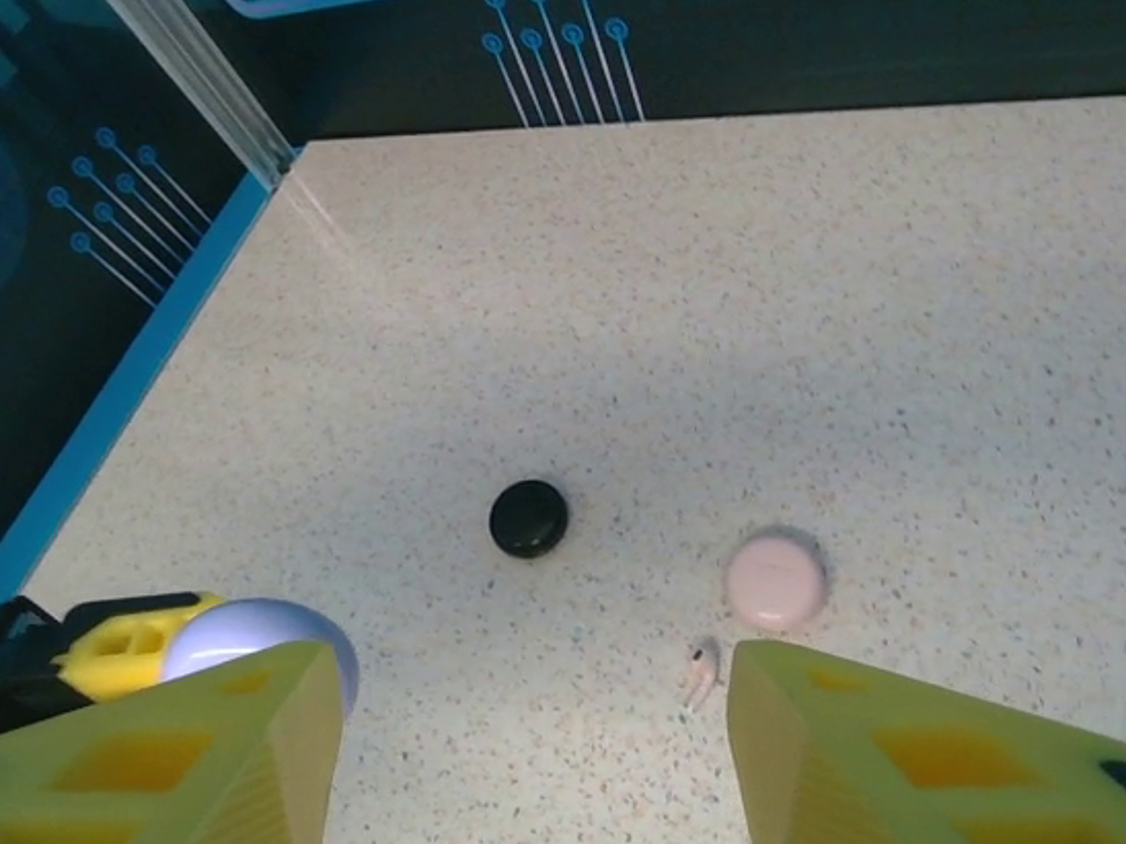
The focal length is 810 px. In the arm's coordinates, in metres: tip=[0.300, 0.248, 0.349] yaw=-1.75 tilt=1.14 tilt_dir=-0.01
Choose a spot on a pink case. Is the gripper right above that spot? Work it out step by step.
Pink case: pixel (775, 580)
Spot straight below the gripper: below the image
Error right in the image ~ 0.016 m
Error up in the image ~ 0.138 m
Image right, in the arm's axes = (cos(yaw), sin(yaw)) = (cos(-1.75), sin(-1.75)) = (-0.178, -0.984)
Image up, in the arm's axes = (-sin(yaw), cos(yaw)) = (0.984, -0.178)
Move = error right * image right + error up * image up = 0.016 * (-0.178, -0.984) + 0.138 * (0.984, -0.178) = (0.133, -0.040) m
New position = tip + move = (0.300, 0.248) + (0.133, -0.040) = (0.433, 0.208) m
Length of the move = sqrt(0.133**2 + (-0.040)**2) = 0.139 m
Lined up (within 0.02 m)? 0.139 >= 0.02, so no
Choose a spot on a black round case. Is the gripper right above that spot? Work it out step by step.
Black round case: pixel (529, 518)
Spot straight below the gripper: below the image
Error right in the image ~ -0.116 m
Error up in the image ~ 0.198 m
Image right, in the arm's axes = (cos(yaw), sin(yaw)) = (cos(-1.75), sin(-1.75)) = (-0.178, -0.984)
Image up, in the arm's axes = (-sin(yaw), cos(yaw)) = (0.984, -0.178)
Move = error right * image right + error up * image up = -0.116 * (-0.178, -0.984) + 0.198 * (0.984, -0.178) = (0.215, 0.079) m
New position = tip + move = (0.300, 0.248) + (0.215, 0.079) = (0.515, 0.327) m
Length of the move = sqrt(0.215**2 + 0.079**2) = 0.229 m
Lined up (within 0.02 m)? 0.229 >= 0.02, so no
